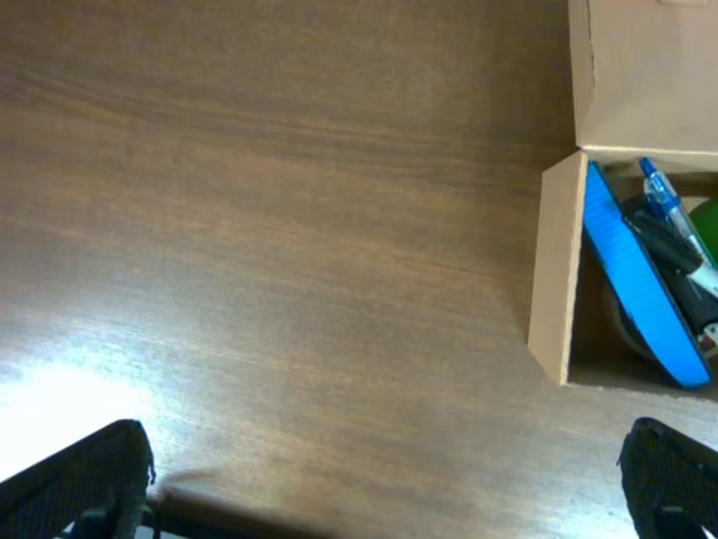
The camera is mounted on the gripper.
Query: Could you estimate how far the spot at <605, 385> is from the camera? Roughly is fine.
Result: 26cm
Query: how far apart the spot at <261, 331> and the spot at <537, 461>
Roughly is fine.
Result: 24cm
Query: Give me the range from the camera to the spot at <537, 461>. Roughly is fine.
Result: 37cm
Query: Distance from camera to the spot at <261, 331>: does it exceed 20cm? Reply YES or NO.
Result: YES
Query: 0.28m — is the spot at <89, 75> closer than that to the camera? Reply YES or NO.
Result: NO
